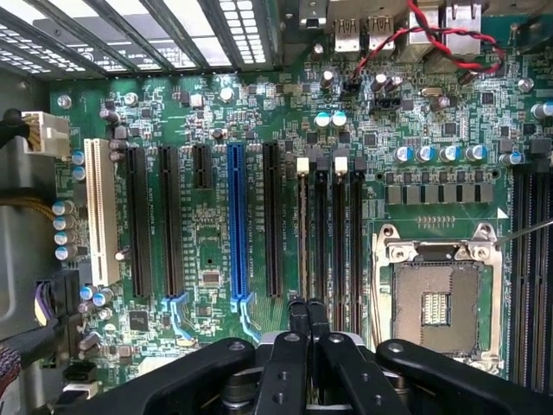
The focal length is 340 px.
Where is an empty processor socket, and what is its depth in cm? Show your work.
Location: (439, 304)
Opposite edges: (394, 307), (476, 309)
Apparent size = √((476 - 394)² + (309 - 307)²) = 82 px
True size ≈ 4.8 cm
Distance from the camera = focal length × true size / apparent size = 340 × 4.8 / 82 = 19.9 cm
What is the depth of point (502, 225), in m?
0.196
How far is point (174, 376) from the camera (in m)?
0.085
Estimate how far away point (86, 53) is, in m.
0.170
